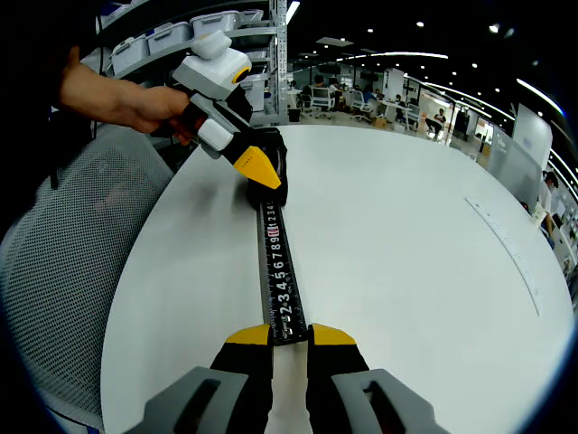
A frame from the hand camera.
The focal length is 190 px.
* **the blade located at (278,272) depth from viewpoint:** 6 in.
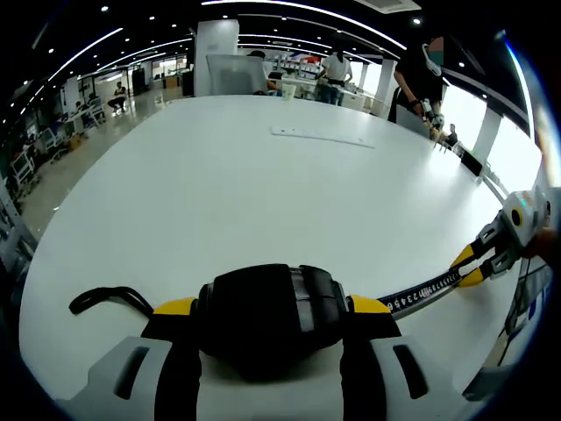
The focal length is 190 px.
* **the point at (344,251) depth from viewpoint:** 8 in.
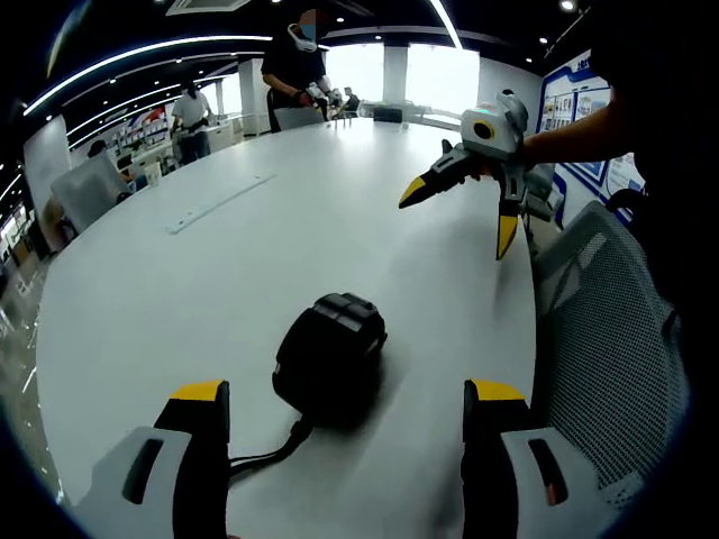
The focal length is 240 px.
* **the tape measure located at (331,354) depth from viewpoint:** 5 in.
